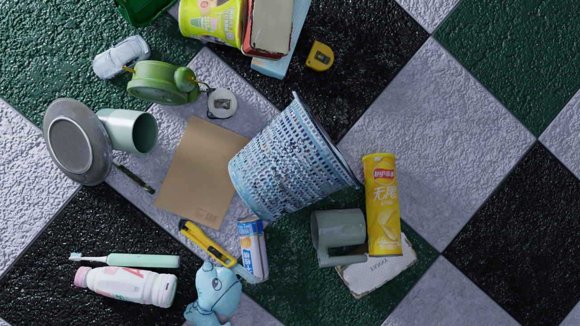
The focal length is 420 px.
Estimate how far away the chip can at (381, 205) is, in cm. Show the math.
Opposite edges: (378, 153), (385, 256)
Actual size across the view ≈ 21.7 cm
Size in pixels = √((385 - 378)² + (256 - 153)²) = 103 px
Distance = focal length × actual size / size in pixels = 420 × 21.7 / 103 = 88.5 cm
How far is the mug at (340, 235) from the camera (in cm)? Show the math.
Opposite edges: (339, 209), (339, 265)
Actual size across the view ≈ 12.0 cm
Size in pixels = 265 - 209 = 56 px
Distance = focal length × actual size / size in pixels = 420 × 12.0 / 56 = 90.0 cm
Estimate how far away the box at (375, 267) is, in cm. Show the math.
Opposite edges: (345, 284), (412, 248)
Actual size across the view ≈ 16.9 cm
Size in pixels = √((412 - 345)² + (284 - 248)²) = 76 px
Distance = focal length × actual size / size in pixels = 420 × 16.9 / 76 = 93.4 cm
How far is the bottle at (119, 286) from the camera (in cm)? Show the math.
Opposite edges: (75, 274), (175, 292)
Actual size across the view ≈ 20.9 cm
Size in pixels = √((175 - 75)² + (292 - 274)²) = 102 px
Distance = focal length × actual size / size in pixels = 420 × 20.9 / 102 = 86.1 cm
